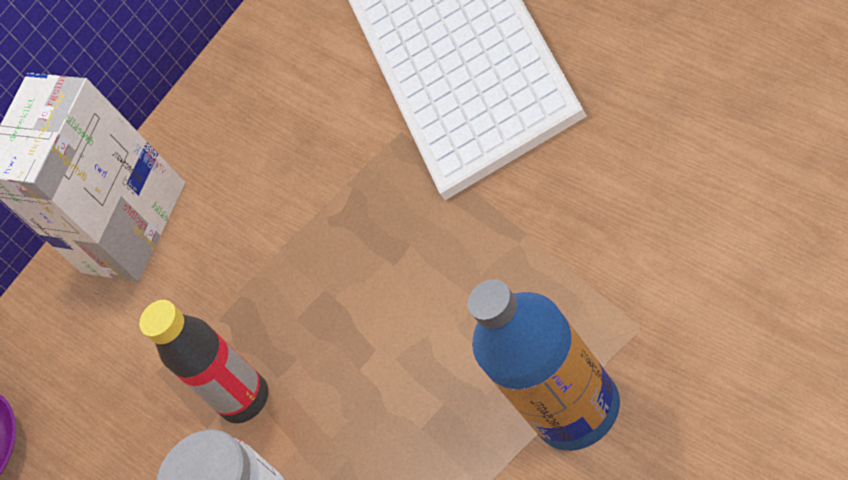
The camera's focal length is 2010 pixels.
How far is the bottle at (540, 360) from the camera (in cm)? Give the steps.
Actual size ≈ 6.4 cm
Edge pixels: (501, 391), (576, 333)
Size in pixels = √((576 − 501)² + (391 − 333)²) = 95 px
Depth = focal length × actual size ÷ size in pixels = 2010 × 6.4 ÷ 95 = 135.4 cm
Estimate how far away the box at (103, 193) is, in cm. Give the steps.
Actual size ≈ 17.0 cm
Edge pixels: (10, 108), (156, 242)
Size in pixels = √((156 − 10)² + (242 − 108)²) = 198 px
Depth = focal length × actual size ÷ size in pixels = 2010 × 17.0 ÷ 198 = 172.6 cm
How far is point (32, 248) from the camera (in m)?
2.02
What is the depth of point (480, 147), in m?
1.59
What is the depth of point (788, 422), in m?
1.37
